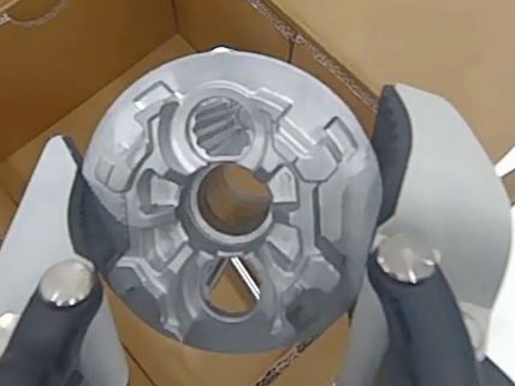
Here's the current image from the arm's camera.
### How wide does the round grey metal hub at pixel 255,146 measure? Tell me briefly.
Just about 51 mm.

